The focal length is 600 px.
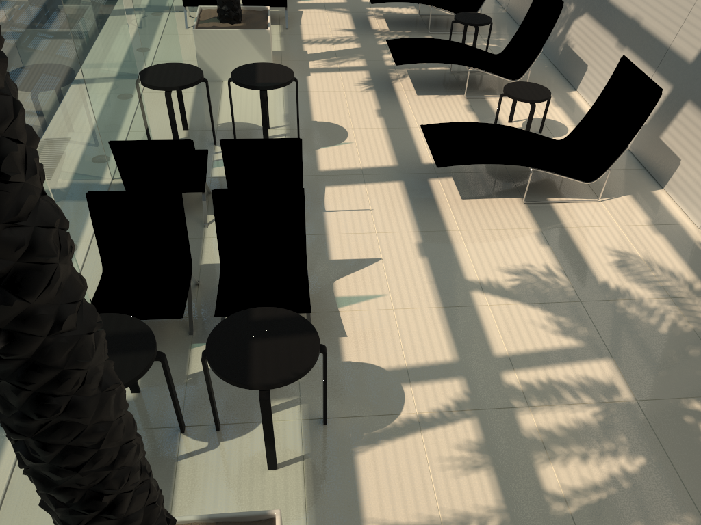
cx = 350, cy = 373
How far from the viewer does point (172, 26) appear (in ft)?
25.7

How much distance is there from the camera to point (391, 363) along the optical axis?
15.0 feet

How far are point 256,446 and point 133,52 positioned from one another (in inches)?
156

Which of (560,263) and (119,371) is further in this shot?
(560,263)

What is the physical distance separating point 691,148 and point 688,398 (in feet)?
10.7

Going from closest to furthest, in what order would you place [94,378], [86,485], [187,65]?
[94,378]
[86,485]
[187,65]

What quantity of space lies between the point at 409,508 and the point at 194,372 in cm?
189

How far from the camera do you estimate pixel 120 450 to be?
4.37 feet

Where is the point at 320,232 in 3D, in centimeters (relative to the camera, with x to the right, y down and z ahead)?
(-29, -137, 576)

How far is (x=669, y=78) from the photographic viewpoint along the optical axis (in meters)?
6.63

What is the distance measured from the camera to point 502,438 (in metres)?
4.11

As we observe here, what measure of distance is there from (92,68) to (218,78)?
2.98 m

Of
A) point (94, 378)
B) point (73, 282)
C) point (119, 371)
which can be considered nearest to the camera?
point (73, 282)

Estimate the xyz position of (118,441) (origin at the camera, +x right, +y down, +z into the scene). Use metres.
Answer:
(-0.51, 0.15, 1.32)

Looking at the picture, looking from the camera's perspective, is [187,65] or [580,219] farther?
[187,65]

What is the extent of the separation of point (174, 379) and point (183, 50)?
6779mm

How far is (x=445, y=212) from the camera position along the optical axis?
19.9 ft

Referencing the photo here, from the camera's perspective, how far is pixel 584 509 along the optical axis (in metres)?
3.74

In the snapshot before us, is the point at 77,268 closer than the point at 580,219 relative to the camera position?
Yes

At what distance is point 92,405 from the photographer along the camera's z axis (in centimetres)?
120

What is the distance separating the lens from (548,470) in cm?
394

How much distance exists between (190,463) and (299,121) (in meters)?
5.15

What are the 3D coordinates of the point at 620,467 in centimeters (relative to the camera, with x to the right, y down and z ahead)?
(180, 63, 398)
